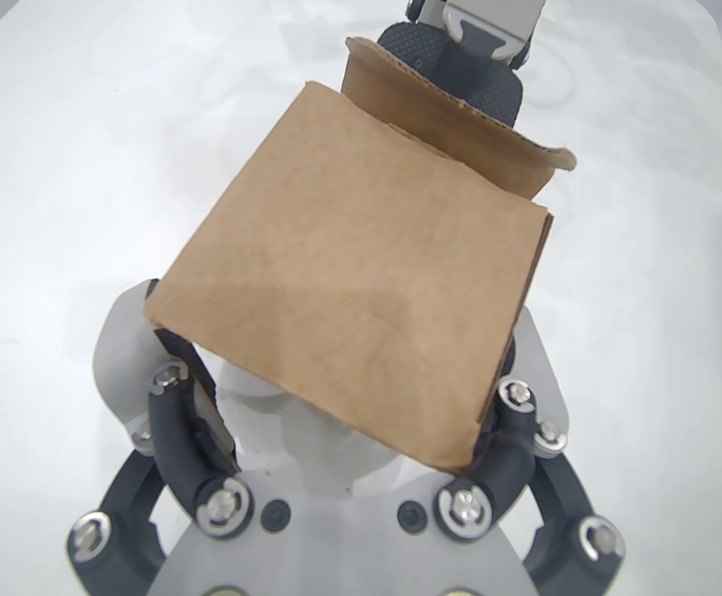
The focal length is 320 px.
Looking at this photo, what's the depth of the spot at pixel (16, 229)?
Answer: That's 13.8 cm.
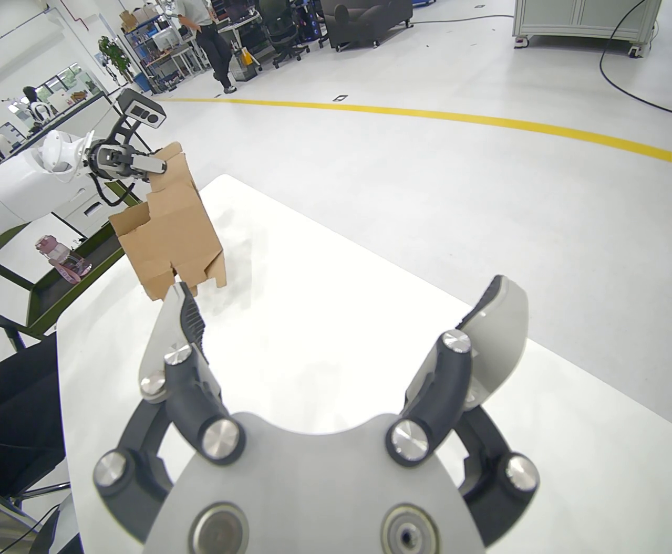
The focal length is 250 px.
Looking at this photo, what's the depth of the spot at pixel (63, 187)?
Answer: That's 111.4 cm.
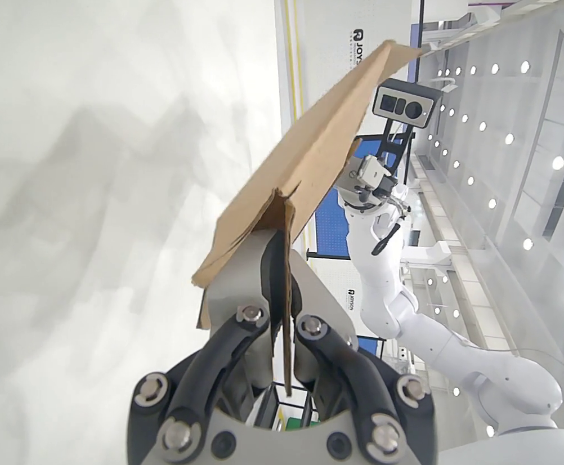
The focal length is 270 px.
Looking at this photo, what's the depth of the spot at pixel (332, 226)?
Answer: That's 328.7 cm.
